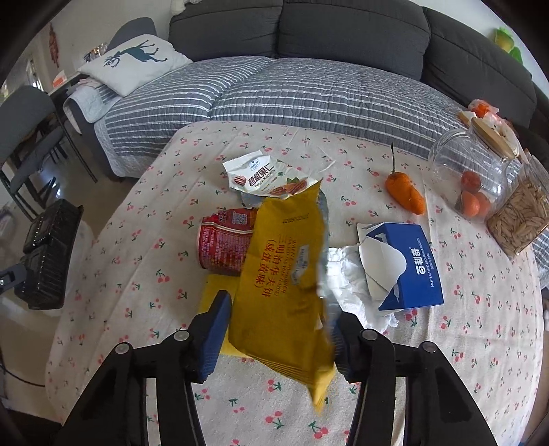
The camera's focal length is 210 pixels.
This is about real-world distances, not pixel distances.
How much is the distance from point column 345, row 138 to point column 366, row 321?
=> 270 mm
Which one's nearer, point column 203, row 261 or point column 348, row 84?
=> Point column 203, row 261
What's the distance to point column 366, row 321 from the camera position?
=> 150 mm
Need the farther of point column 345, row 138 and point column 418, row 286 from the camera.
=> Point column 345, row 138
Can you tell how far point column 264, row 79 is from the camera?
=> 365 mm
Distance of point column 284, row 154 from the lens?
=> 280 mm
